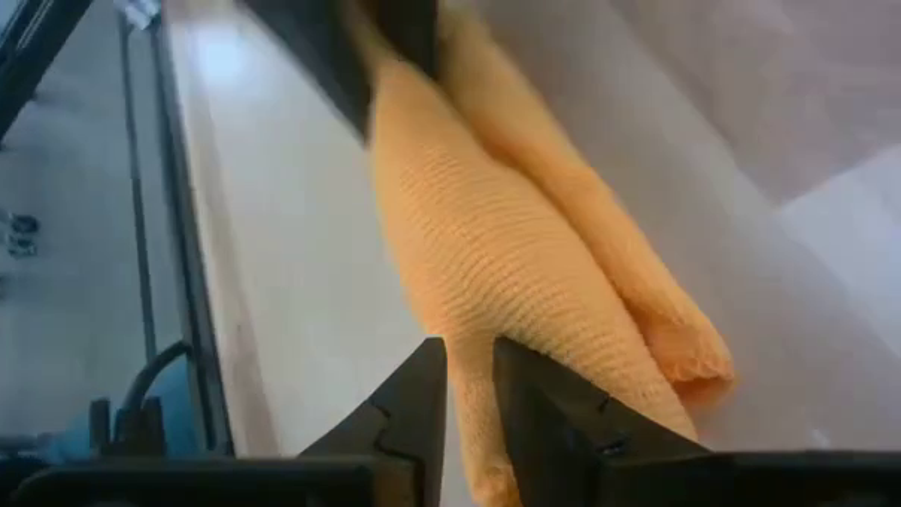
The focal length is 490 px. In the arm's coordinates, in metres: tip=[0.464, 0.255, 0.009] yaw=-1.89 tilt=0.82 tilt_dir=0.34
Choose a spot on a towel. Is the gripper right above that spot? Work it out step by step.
Towel: pixel (531, 267)
Spot straight below the gripper: (473, 353)
Gap right in the picture ≈ 0.015 m
Gap up in the picture ≈ 0.018 m
Picture right, in the arm's axes = (cos(yaw), sin(yaw)) = (cos(-1.89), sin(-1.89)) = (-0.314, -0.949)
Picture up, in the arm's axes = (-sin(yaw), cos(yaw)) = (0.949, -0.314)
Move = gap right * picture right + gap up * picture up = 0.015 * (-0.314, -0.949) + 0.018 * (0.949, -0.314) = (0.012, -0.020) m
New position = tip + move = (0.464, 0.255) + (0.012, -0.020) = (0.476, 0.235) m
Length of the move = sqrt(0.012^2 + (-0.020)^2) = 0.023 m
Lined up (within 0.02 m)? 0.023 >= 0.02, so no
